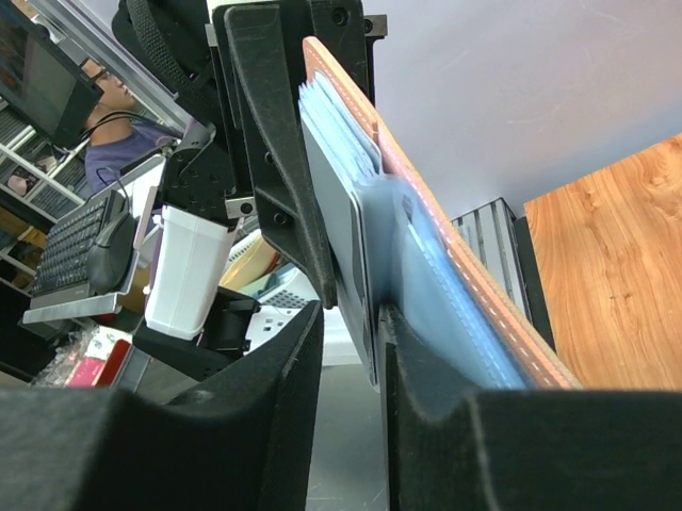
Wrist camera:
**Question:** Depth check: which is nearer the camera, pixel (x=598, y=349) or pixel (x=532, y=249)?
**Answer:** Pixel (x=598, y=349)

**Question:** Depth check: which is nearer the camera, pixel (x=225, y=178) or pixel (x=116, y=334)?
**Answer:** Pixel (x=225, y=178)

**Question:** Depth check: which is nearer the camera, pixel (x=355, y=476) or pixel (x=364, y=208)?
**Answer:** Pixel (x=364, y=208)

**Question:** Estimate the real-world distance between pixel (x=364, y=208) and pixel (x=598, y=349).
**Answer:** 452 mm

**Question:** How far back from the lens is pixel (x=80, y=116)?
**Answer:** 581 mm

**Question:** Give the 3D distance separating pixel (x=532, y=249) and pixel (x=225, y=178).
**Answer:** 465 mm

